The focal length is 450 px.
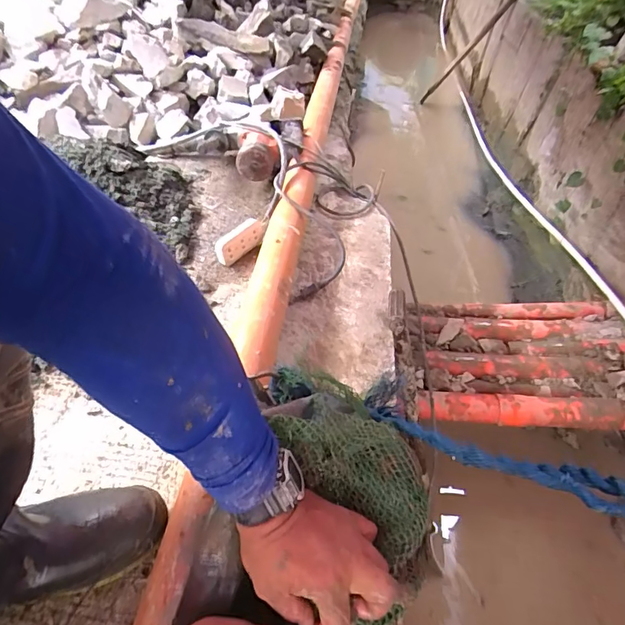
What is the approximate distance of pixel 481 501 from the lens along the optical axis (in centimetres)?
139.4

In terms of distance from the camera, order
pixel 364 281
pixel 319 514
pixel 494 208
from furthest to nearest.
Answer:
pixel 494 208 > pixel 364 281 > pixel 319 514

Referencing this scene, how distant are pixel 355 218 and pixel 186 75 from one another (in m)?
0.737

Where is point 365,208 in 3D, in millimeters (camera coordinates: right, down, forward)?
(138, -267, 1152)

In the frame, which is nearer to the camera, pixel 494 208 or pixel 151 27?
pixel 151 27

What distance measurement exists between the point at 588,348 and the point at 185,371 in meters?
1.239

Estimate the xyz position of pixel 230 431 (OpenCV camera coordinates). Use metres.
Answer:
(-0.064, 0.093, 0.348)

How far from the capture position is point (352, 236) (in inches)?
42.22

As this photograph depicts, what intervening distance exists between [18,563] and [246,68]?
4.786ft

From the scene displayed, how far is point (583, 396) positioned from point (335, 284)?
0.725 m

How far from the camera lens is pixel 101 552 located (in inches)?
20.43

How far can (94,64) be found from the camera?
1.334m

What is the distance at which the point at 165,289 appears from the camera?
11.14 inches

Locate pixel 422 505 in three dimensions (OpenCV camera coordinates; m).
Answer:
(0.109, 0.192, 0.444)

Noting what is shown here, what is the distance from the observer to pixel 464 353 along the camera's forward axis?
123.6 cm

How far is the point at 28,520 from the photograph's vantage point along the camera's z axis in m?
0.510

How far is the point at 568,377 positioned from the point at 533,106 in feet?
5.756

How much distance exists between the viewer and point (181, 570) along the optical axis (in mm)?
483

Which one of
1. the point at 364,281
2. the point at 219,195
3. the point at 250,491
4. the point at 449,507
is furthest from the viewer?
the point at 449,507

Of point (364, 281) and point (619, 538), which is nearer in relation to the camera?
point (364, 281)

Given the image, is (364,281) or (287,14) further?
(287,14)

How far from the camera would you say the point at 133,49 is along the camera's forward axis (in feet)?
4.293
